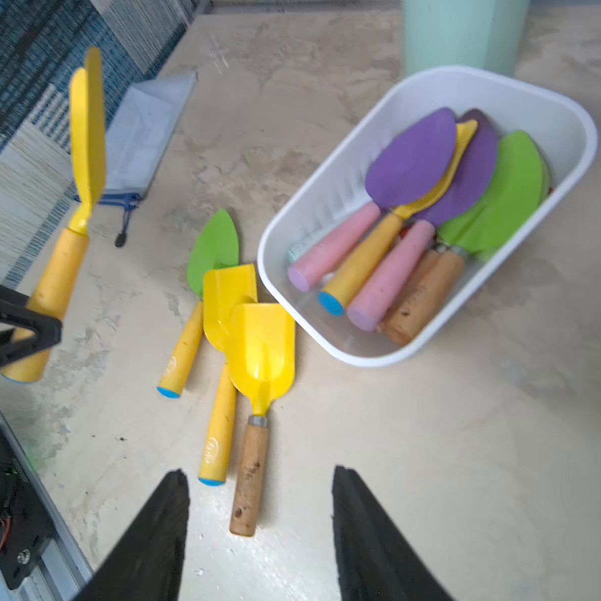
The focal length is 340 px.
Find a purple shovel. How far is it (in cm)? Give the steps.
Position in the image: (409, 166)
Edges: (293, 284), (455, 122)
Apparent size = sqrt((455 - 293)**2 + (284 - 122)**2) = 229 px
True size ~ 20.5 cm
Distance = focal length * true size / apparent size = 340 * 20.5 / 229 = 30.4 cm
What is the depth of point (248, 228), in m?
0.417
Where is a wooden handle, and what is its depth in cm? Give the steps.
Position in the image: (422, 304)
Edges: (392, 339), (462, 256)
Apparent size = sqrt((462 - 392)**2 + (339 - 256)**2) = 109 px
True size ~ 8.4 cm
Distance = focal length * true size / apparent size = 340 * 8.4 / 109 = 26.2 cm
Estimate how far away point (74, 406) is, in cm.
43.7
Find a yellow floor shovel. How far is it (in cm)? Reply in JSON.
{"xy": [261, 323], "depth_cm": 34.0}
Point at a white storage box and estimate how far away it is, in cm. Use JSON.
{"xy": [519, 105], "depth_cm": 27.2}
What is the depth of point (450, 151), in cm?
29.6
